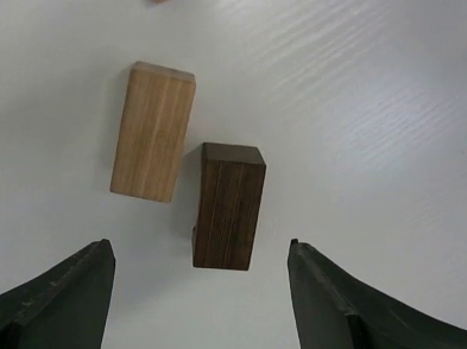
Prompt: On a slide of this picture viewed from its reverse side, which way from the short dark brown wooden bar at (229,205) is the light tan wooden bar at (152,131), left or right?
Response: right

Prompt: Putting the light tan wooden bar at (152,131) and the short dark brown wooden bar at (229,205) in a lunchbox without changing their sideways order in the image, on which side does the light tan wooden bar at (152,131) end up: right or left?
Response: left

